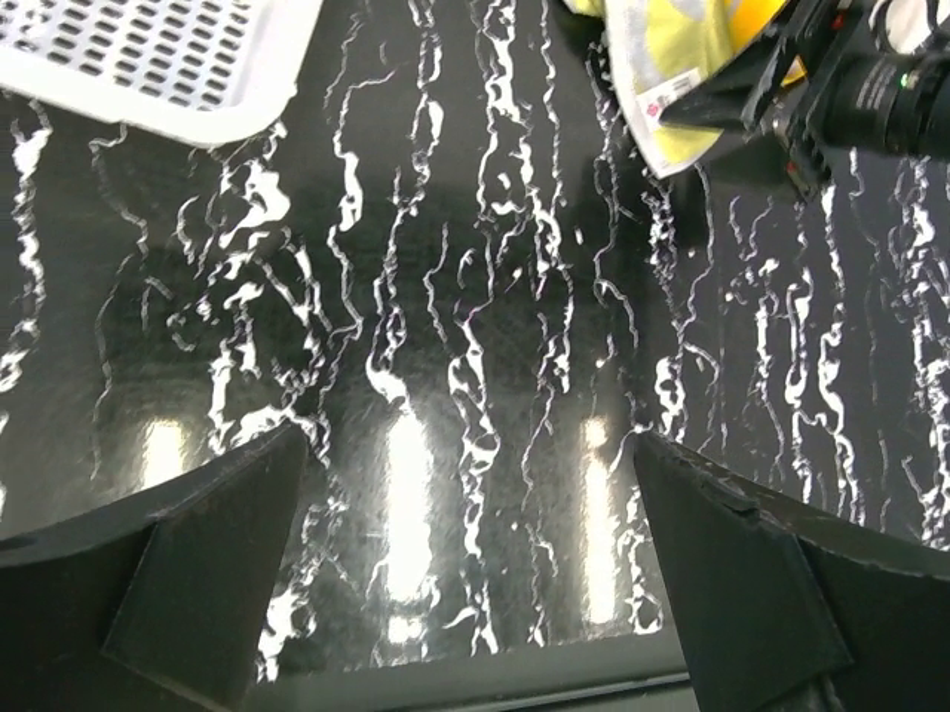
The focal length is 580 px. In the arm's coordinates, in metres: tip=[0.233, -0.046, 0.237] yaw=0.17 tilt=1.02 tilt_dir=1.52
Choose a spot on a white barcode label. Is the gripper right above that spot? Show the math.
White barcode label: pixel (655, 100)
Going straight down, the gripper lands at: (350, 431)
Offset right in the image ~ 0.221 m
Offset up in the image ~ 0.257 m
Image right, in the arm's axes = (cos(yaw), sin(yaw)) = (cos(0.17), sin(0.17)) = (0.986, 0.169)
Image up, in the arm's axes = (-sin(yaw), cos(yaw)) = (-0.169, 0.986)
Move = offset right * image right + offset up * image up = 0.221 * (0.986, 0.169) + 0.257 * (-0.169, 0.986) = (0.174, 0.291) m
New position = tip + move = (0.233, -0.046) + (0.174, 0.291) = (0.407, 0.245) m
Distance to move = sqrt(0.174**2 + 0.291**2) = 0.339 m
Lined up (within 0.02 m)? 0.339 >= 0.02, so no
